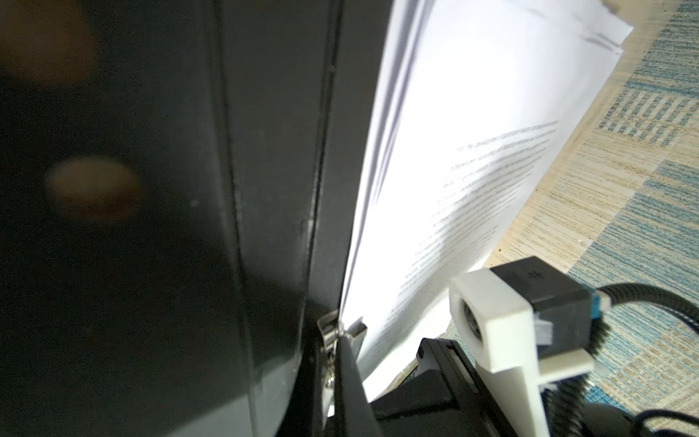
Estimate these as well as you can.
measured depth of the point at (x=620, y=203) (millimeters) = 447
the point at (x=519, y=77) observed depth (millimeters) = 87
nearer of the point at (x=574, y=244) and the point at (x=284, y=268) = point at (x=284, y=268)
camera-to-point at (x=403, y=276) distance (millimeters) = 133
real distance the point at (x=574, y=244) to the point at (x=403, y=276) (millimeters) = 580
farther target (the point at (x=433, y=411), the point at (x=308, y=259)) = point at (x=433, y=411)
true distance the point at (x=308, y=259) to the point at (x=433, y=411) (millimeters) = 124
